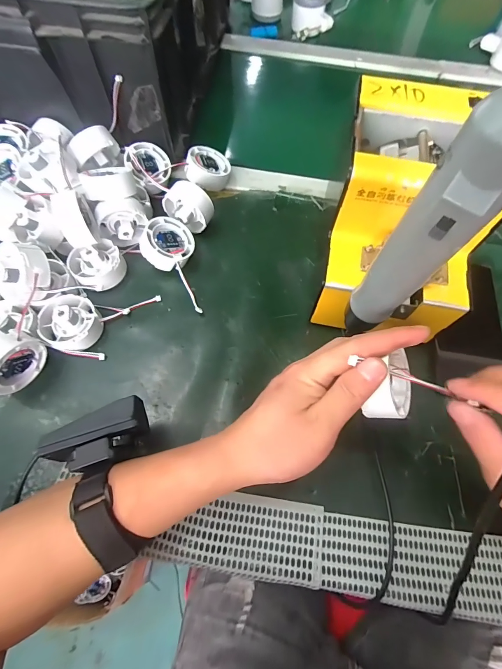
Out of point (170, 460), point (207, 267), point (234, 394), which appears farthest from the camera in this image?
point (207, 267)

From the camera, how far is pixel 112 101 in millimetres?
366

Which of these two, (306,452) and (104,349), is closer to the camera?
(306,452)

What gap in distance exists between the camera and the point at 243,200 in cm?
42.1

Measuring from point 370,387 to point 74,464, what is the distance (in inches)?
8.10

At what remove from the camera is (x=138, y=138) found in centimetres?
42.3

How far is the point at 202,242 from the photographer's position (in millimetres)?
395

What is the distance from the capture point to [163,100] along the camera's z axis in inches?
14.53

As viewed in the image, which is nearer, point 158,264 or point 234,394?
point 234,394

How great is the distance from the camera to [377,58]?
0.574 metres

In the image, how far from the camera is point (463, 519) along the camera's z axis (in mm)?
272

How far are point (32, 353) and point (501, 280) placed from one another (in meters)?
0.502

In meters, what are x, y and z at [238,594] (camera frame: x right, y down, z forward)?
(-0.015, 0.311, 0.393)

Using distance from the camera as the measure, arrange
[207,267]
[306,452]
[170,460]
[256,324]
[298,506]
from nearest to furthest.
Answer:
[306,452], [170,460], [298,506], [256,324], [207,267]

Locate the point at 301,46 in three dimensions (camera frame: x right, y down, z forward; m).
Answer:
(0.091, -0.521, 0.593)

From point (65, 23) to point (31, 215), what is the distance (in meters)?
0.181

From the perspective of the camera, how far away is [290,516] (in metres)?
0.271

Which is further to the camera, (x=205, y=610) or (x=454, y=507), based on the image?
(x=205, y=610)

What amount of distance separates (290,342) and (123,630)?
1.037 metres

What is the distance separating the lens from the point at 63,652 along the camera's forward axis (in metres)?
0.802

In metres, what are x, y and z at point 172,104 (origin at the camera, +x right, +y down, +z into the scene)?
(-0.095, -0.280, 0.401)

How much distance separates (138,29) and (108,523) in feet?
1.363

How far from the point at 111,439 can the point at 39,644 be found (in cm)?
91.5
